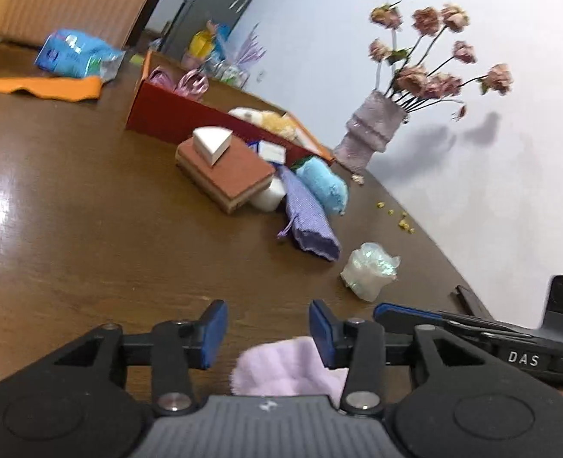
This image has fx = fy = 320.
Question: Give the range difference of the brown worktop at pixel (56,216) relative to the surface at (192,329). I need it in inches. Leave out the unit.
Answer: 4.1

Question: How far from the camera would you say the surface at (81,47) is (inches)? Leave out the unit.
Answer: 14.7

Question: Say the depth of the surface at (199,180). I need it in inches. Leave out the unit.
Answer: 13.8

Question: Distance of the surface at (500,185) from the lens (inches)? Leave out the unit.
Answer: 28.6

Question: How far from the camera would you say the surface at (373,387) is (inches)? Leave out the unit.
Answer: 2.5

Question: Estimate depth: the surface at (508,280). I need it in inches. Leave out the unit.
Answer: 26.3

